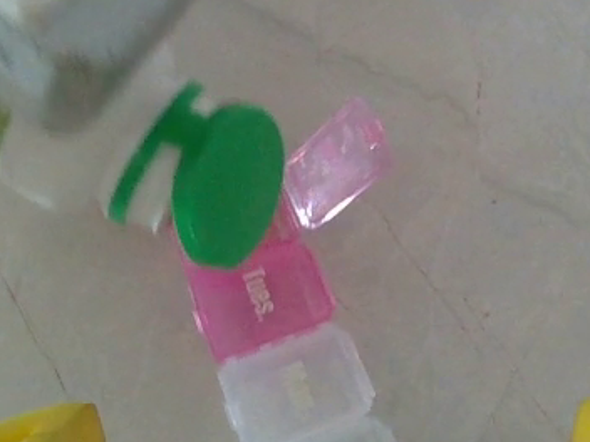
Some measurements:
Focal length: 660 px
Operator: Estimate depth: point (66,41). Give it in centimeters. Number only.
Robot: 9.2
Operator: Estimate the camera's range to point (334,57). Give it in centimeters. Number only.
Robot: 27.5
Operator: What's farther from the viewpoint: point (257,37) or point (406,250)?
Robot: point (257,37)
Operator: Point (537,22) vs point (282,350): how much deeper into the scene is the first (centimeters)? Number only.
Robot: 9.7
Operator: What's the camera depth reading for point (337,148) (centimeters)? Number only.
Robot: 21.3
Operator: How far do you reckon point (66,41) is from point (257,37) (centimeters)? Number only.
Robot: 19.4
